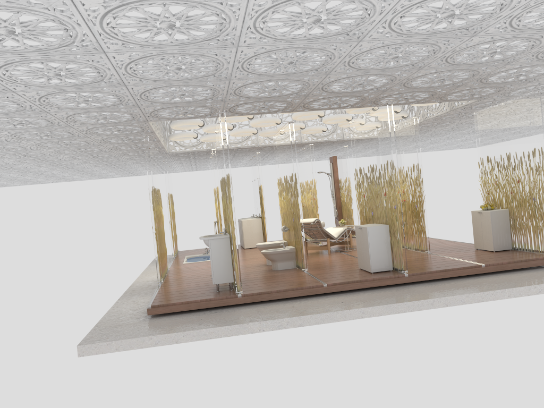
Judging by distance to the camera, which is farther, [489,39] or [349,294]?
[349,294]

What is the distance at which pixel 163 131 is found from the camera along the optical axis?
11617 millimetres

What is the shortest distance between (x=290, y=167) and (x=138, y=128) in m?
2.83

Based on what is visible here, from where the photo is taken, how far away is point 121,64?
4792 millimetres

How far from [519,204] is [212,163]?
272 inches

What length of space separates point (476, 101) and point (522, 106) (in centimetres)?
142

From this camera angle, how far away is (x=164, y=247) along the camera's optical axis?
30.8 feet

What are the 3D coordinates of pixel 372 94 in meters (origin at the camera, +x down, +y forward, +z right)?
(-1.72, 7.40, 1.58)

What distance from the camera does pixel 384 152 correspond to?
7.27 metres

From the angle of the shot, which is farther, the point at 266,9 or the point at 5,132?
the point at 5,132

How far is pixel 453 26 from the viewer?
4534mm

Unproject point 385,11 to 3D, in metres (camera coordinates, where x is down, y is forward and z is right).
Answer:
(-1.63, 3.99, 0.96)

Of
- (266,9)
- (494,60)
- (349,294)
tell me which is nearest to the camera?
(266,9)

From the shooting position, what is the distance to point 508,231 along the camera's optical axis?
8352mm

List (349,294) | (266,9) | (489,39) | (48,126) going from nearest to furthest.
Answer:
(266,9)
(489,39)
(349,294)
(48,126)

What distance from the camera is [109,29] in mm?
3816

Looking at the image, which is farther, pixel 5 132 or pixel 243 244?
pixel 243 244

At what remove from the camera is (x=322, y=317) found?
5.83 metres

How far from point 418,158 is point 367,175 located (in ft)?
5.08

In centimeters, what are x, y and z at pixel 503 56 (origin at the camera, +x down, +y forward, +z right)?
(-185, 588, 289)

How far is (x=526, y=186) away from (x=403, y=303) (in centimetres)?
354

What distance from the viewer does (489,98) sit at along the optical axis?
8.80 metres

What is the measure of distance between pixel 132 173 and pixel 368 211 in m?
12.5
